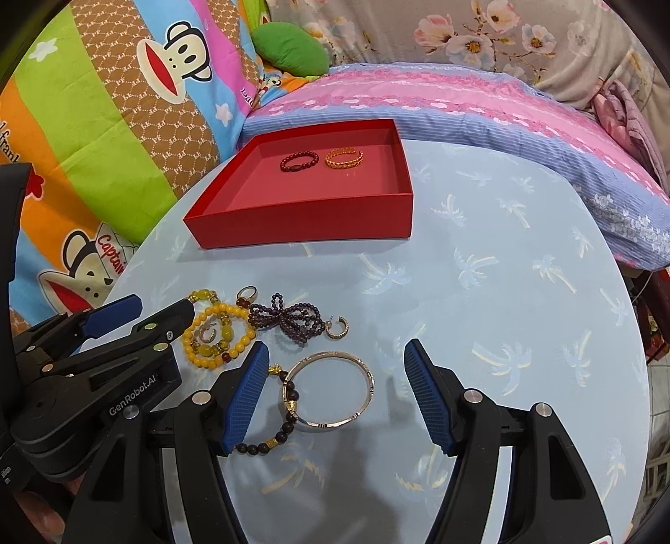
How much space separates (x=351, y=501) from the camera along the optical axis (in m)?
0.118

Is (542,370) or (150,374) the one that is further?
(542,370)

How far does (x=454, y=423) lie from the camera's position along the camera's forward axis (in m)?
0.065

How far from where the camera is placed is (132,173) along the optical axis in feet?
0.985

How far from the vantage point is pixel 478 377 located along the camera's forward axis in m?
0.154

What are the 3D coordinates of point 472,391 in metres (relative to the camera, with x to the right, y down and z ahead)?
(0.046, 0.037, 0.073)

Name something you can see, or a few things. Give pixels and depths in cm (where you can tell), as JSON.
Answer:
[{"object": "table", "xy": [523, 251], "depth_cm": 21.0}, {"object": "metal bangle", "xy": [333, 389]}, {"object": "black bead bracelet", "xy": [287, 427]}]

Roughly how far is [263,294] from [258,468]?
14.8 cm

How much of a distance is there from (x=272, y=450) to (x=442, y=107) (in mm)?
615

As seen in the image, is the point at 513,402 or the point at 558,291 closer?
the point at 513,402

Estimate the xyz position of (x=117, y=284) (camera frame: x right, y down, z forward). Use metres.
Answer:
(-0.320, 0.004, 0.280)

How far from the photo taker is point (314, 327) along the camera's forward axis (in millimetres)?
193

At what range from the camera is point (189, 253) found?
28.7 centimetres

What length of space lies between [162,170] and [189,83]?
0.665 ft

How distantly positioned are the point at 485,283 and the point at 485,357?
68 millimetres

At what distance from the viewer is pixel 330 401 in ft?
0.538

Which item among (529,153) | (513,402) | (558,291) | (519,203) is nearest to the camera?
(513,402)

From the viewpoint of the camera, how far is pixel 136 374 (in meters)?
0.069
